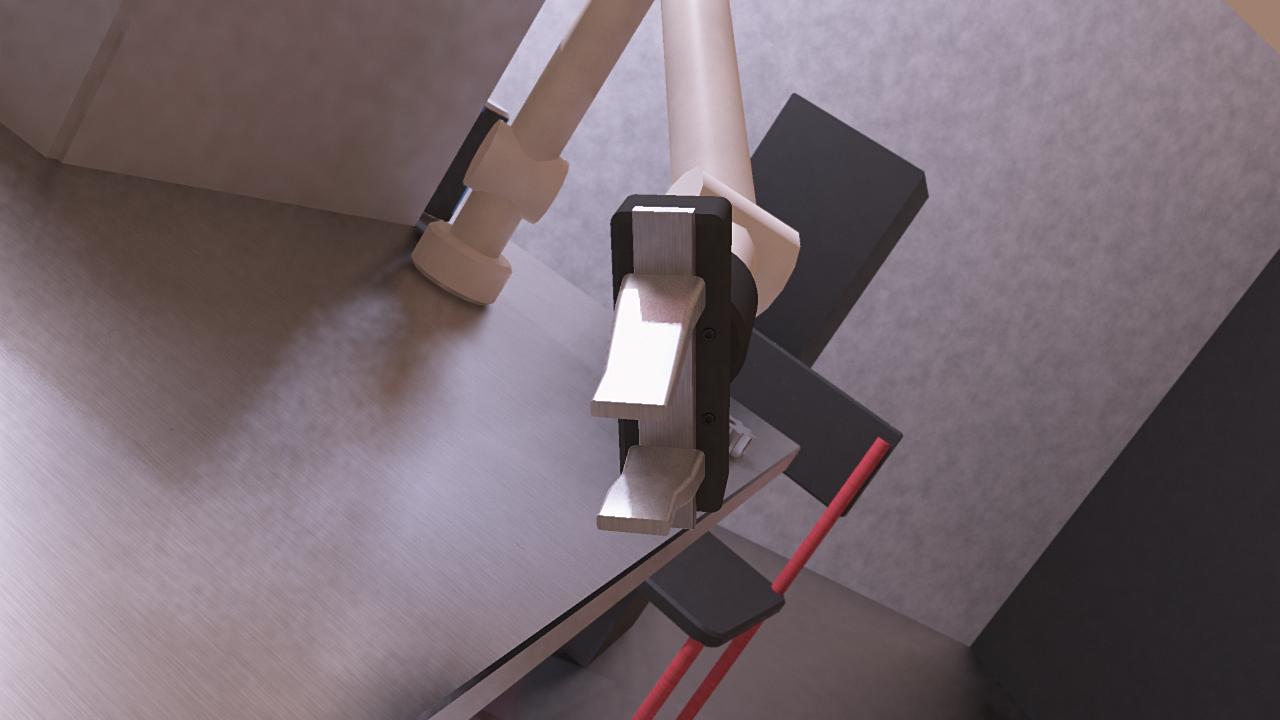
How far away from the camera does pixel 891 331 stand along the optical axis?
11.759ft

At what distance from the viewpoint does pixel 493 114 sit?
906 mm

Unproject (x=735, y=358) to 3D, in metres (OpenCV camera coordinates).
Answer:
(0.037, -0.001, 0.387)

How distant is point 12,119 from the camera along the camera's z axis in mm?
513

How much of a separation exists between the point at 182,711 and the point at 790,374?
1761 mm

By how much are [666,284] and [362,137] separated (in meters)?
0.46

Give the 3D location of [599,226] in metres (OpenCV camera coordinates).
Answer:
(-0.130, -0.430, 3.198)

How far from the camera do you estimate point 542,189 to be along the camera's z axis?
72.8cm

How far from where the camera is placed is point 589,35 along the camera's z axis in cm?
70.2

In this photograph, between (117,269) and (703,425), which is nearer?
(703,425)

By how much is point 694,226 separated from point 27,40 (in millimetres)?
393

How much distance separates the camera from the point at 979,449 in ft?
12.67

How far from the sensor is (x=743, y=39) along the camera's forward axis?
3089 millimetres

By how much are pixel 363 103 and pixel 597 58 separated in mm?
168

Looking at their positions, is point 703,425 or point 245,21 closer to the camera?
point 703,425

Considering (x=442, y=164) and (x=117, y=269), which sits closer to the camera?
(x=117, y=269)

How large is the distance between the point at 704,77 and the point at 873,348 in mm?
3157

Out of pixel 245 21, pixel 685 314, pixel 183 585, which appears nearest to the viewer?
pixel 183 585

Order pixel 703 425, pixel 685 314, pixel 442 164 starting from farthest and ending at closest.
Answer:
pixel 442 164, pixel 703 425, pixel 685 314

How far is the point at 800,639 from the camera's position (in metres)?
3.15

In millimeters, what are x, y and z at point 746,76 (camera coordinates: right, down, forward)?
(336, -895, 3133)

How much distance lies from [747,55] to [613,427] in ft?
8.73

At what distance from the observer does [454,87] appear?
789 mm
